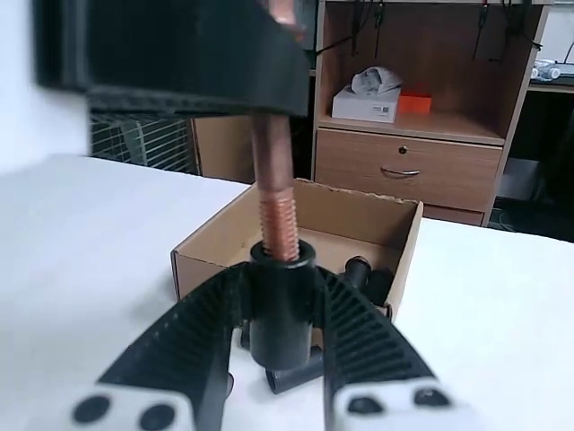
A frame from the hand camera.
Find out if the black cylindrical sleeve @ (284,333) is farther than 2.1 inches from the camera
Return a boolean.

true

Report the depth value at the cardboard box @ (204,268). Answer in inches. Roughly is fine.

Close to 11 inches.

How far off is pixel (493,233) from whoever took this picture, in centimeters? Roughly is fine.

I'd say 40 centimeters.

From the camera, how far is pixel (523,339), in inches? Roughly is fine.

Roughly 11 inches from the viewpoint.

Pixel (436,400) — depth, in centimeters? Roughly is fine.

8 centimeters from the camera.

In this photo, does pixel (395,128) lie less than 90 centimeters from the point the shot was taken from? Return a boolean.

false

